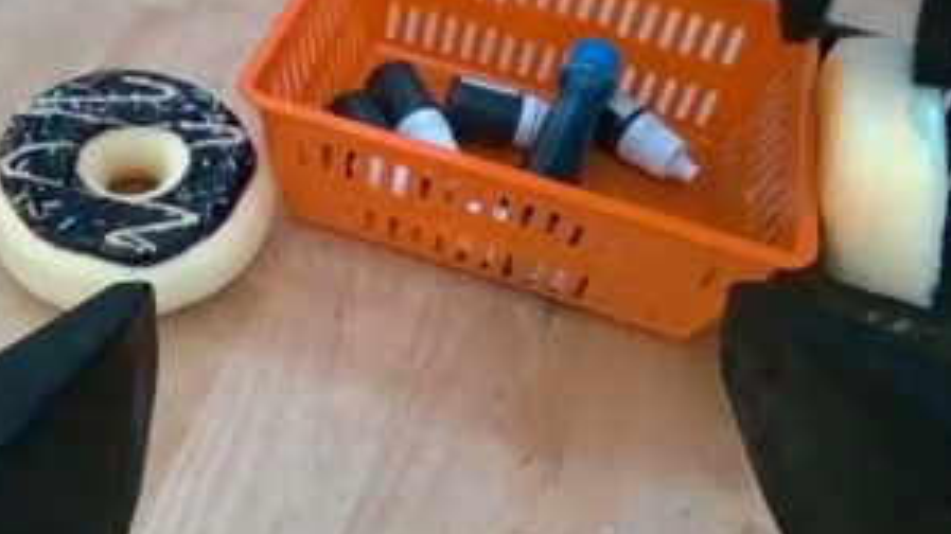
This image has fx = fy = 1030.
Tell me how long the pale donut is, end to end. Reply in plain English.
The overall length of the pale donut works out to 6.7 cm.
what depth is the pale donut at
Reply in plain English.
From the lens, the pale donut is about 25.5 cm away.
